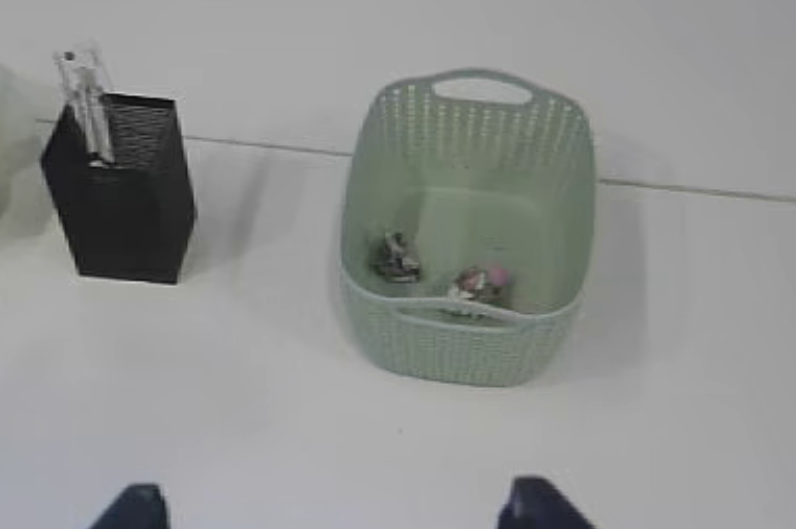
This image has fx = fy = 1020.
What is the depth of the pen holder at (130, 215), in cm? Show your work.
Real span: about 9.1 cm
Opposite edges: (56, 205), (189, 178)
Span in the image = sqrt((189 - 56)^2 + (205 - 178)^2) = 136 px
Depth = focal length * real span / span in the image = 1020 * 9.1 / 136 = 68.2 cm
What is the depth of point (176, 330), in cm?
69.1
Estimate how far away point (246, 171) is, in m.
0.789
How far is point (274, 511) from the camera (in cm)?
60.2
